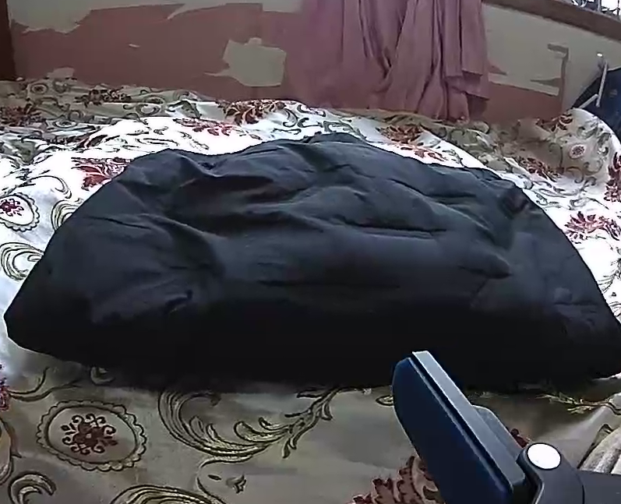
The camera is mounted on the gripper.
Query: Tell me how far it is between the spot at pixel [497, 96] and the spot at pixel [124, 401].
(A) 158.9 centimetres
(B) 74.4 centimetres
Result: A
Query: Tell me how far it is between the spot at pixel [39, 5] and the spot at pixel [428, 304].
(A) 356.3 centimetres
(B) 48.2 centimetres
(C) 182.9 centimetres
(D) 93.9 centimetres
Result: C
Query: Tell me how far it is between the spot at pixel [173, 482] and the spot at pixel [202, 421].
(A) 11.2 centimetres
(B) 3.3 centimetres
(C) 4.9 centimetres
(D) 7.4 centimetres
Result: C
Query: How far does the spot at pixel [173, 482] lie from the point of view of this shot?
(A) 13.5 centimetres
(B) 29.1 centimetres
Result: B
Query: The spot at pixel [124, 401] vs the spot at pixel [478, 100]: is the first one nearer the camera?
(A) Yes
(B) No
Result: A
